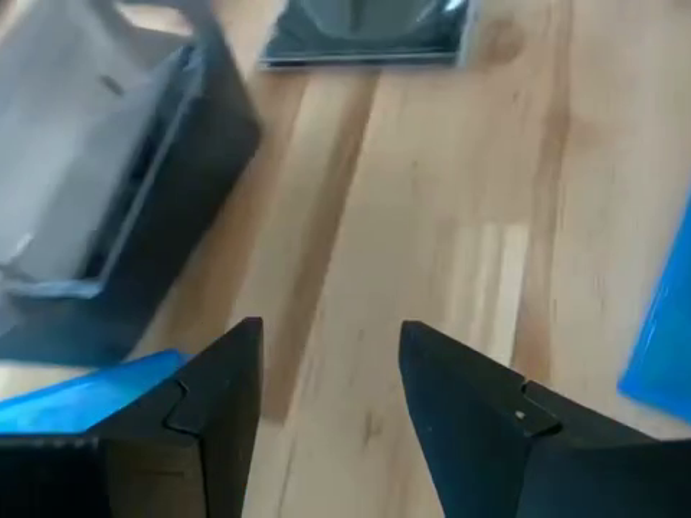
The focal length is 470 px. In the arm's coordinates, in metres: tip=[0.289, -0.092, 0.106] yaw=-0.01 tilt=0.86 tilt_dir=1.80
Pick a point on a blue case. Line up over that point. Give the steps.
Blue case: pixel (688, 376)
Spot straight below the gripper: (386, 417)
Error right in the image ≈ 0.107 m
Error up in the image ≈ 0.007 m
Image right, in the arm's axes = (cos(yaw), sin(yaw)) = (cos(-0.01), sin(-0.01)) = (1.000, -0.010)
Image up, in the arm's axes = (-sin(yaw), cos(yaw)) = (0.010, 1.000)
Move = error right × image right + error up × image up = 0.107 × (1.000, -0.010) + 0.007 × (0.010, 1.000) = (0.107, 0.006) m
New position = tip + move = (0.289, -0.092) + (0.107, 0.006) = (0.396, -0.086) m
Length of the move = √(0.107² + 0.006²) = 0.107 m
Lined up before the move (within 0.02 m)? 0.107 ≥ 0.02, so no
